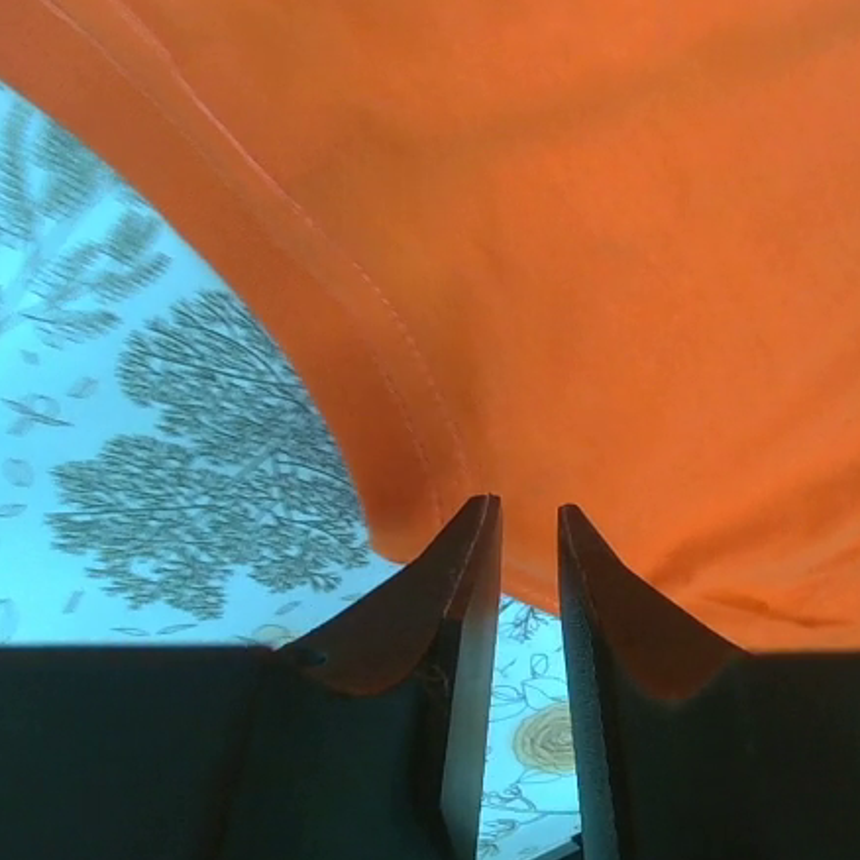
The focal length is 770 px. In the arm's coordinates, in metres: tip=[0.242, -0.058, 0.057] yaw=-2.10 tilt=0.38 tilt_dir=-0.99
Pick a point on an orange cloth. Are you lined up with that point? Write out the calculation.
Orange cloth: at (756, 254)
Where the gripper would land: (495, 413)
Error right in the image: about 0.063 m
Error up in the image: about 0.033 m
Image right, in the arm's axes = (cos(yaw), sin(yaw)) = (cos(-2.10), sin(-2.10)) = (-0.505, -0.863)
Image up, in the arm's axes = (-sin(yaw), cos(yaw)) = (0.863, -0.505)
Move = error right * image right + error up * image up = 0.063 * (-0.505, -0.863) + 0.033 * (0.863, -0.505) = (-0.003, -0.071) m
Target = tip + move = (0.242, -0.058) + (-0.003, -0.071) = (0.239, -0.129) m
Distance to move = sqrt((-0.003)^2 + (-0.071)^2) = 0.071 m
Lined up (within 0.02 m)? 0.071 >= 0.02, so no
